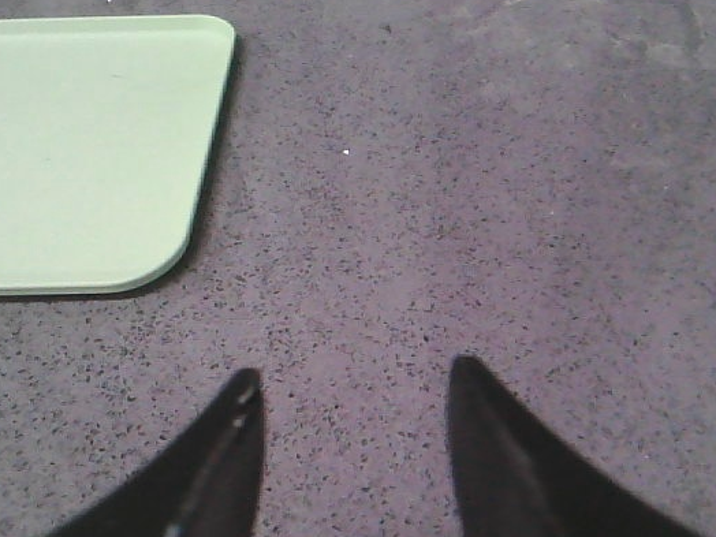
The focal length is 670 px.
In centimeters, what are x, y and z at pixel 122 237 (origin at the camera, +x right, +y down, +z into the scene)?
(-12.5, -1.7, 35.8)

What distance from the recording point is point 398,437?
0.916ft

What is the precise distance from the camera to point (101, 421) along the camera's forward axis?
0.289 meters

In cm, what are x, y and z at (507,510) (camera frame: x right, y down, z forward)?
(1.8, 2.9, 8.4)

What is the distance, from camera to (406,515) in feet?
0.849

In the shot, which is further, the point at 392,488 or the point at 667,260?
the point at 667,260

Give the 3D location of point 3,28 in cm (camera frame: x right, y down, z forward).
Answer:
(-26.9, -18.2, 50.3)

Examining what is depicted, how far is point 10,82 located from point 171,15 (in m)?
0.123

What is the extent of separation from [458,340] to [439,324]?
12mm

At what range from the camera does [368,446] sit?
0.278 metres

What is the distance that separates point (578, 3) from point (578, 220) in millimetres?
247

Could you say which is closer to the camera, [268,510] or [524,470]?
[524,470]

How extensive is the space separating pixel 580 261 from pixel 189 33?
0.335 metres

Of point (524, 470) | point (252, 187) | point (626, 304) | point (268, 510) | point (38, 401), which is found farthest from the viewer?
point (252, 187)

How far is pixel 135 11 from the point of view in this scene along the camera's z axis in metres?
0.535

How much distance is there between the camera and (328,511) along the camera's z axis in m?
0.261

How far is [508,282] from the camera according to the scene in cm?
33.2

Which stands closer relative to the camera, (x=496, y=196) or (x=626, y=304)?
(x=626, y=304)

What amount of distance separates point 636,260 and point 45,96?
0.382 meters

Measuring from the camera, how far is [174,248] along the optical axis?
0.337 metres

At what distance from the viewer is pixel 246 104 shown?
1.447 feet

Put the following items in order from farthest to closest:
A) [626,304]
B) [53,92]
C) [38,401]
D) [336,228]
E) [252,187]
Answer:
[53,92], [252,187], [336,228], [626,304], [38,401]

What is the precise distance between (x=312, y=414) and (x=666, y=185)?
235 mm
